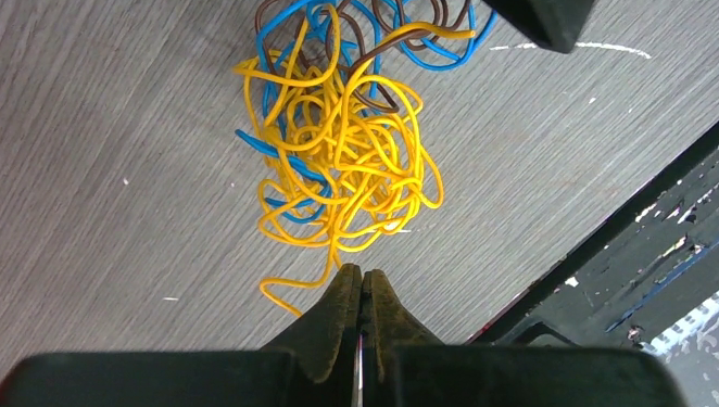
Prompt: Out of the spot at pixel column 329, row 339 and the spot at pixel column 313, row 129, which is closer in?
Response: spot at pixel column 329, row 339

Prompt: Depth reading at the spot at pixel column 122, row 137? [centimetres]
Response: 19.7

Prompt: Now determine: the spot at pixel column 603, row 255 or the spot at pixel column 168, row 149, which is farther from the camera?
Response: spot at pixel column 603, row 255

Prompt: How big is the depth gap between the spot at pixel column 659, row 297 and the spot at pixel column 705, row 47? [centimetres]
Response: 8.4

Prompt: Work out how far the spot at pixel column 603, row 255 is from the spot at pixel column 168, row 149. [centimetres]
Response: 24.6

Prompt: If you measured straight from the spot at pixel column 659, row 297 to the spot at pixel column 313, row 129 with a ruler, what would you get? [centimetres]
Response: 26.8

Prompt: Estimate the distance that separates the spot at pixel column 122, row 137 and the spot at pixel column 705, row 47. [centimetres]
Response: 26.6

